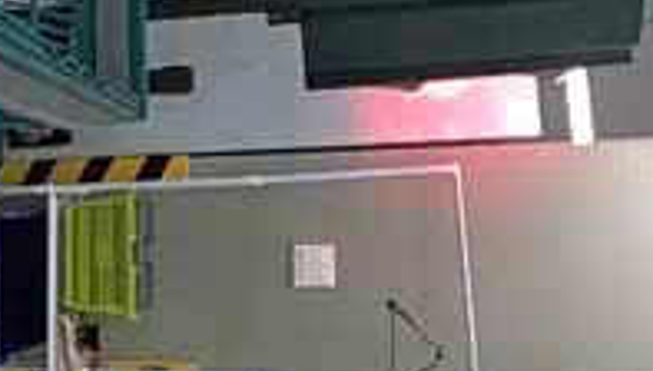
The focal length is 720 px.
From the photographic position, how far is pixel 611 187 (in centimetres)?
227.4

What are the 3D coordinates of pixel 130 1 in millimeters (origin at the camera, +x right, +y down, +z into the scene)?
(-158, -148, 555)

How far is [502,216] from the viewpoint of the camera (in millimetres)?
2269

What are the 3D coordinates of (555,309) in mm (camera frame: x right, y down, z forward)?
(645, 350, 2262)

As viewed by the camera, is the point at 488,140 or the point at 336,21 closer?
the point at 336,21

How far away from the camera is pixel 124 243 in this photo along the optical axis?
6.289ft

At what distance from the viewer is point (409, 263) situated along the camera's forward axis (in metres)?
2.26

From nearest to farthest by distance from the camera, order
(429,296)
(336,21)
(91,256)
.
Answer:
1. (336,21)
2. (91,256)
3. (429,296)

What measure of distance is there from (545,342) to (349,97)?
907 millimetres

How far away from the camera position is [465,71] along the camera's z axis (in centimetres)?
163.5

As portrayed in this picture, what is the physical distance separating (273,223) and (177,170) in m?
0.34

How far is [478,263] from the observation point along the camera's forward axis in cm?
226.5

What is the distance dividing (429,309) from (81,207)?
1062 millimetres

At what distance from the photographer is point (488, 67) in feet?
5.36

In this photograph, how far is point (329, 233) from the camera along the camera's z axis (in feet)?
7.42

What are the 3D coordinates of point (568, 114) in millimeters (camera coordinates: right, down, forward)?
(1159, -360, 3712)

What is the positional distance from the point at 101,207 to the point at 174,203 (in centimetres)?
36.9

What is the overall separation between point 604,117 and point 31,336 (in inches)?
116.99

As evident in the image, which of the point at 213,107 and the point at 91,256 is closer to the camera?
the point at 91,256

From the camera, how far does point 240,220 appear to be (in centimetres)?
226.3

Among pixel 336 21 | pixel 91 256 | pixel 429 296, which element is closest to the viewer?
pixel 336 21

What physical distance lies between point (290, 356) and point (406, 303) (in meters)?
0.38
